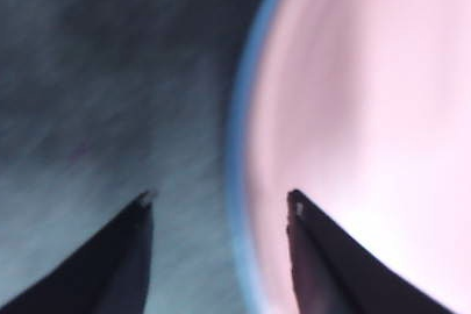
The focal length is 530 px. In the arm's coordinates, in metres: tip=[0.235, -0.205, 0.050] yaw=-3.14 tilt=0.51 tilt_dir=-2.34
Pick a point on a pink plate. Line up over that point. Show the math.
Pink plate: at (418, 99)
Going straight down, the gripper lands at: (189, 187)
Offset right in the picture ≈ 0.063 m
Offset up in the picture ≈ 0.025 m
Picture right, in the arm's axes = (cos(yaw), sin(yaw)) = (cos(-3.14), sin(-3.14)) = (-1.000, -0.002)
Picture up, in the arm's axes = (-sin(yaw), cos(yaw)) = (0.002, -1.000)
Move = offset right × picture right + offset up × picture up = 0.063 × (-1.000, -0.002) + 0.025 × (0.002, -1.000) = (-0.063, -0.025) m
Target = tip + move = (0.235, -0.205) + (-0.063, -0.025) = (0.172, -0.230) m
Distance to move = √((-0.063)² + (-0.025)²) = 0.068 m
Lined up before moving (within 0.02 m)? 0.068 ≥ 0.02, so no
